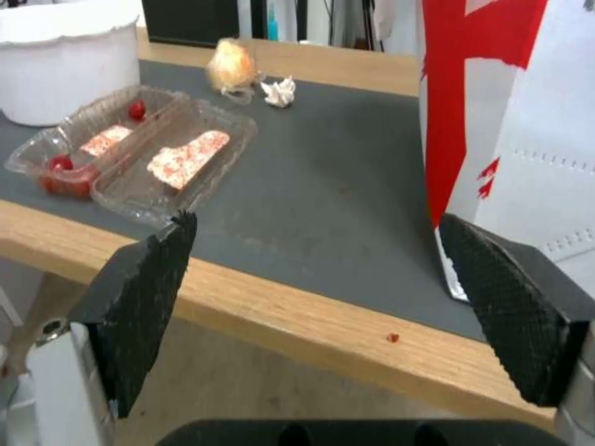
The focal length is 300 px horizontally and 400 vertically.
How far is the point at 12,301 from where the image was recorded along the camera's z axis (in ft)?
3.381

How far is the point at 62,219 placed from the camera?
297 mm

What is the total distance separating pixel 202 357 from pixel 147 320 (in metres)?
1.004

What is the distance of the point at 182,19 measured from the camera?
2.431 feet

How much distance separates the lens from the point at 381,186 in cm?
34.4

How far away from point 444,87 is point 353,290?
0.432 feet

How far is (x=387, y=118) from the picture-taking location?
465 millimetres

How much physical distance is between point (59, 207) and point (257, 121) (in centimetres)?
25.5

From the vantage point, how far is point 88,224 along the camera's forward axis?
11.55 inches

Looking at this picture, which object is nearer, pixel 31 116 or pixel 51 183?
pixel 51 183

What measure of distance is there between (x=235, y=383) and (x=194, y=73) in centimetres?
70.0

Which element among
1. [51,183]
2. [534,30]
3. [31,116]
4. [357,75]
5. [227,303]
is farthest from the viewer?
[357,75]

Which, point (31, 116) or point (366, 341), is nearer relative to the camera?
point (366, 341)

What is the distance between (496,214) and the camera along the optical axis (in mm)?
193

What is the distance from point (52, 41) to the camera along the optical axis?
36.8cm

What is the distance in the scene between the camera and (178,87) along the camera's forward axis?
1.790ft

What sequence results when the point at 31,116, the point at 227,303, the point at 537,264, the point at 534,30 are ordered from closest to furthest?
the point at 537,264 < the point at 534,30 < the point at 227,303 < the point at 31,116

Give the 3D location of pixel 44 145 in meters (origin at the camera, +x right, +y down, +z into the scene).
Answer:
(-0.290, -0.065, 0.336)

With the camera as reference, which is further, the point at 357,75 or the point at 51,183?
the point at 357,75

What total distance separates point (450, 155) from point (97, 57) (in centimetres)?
46.1

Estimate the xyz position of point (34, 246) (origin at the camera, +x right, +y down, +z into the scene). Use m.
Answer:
(-0.247, 0.017, 0.274)

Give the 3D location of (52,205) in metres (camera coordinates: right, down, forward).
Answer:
(-0.257, -0.013, 0.308)

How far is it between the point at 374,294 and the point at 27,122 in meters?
0.491
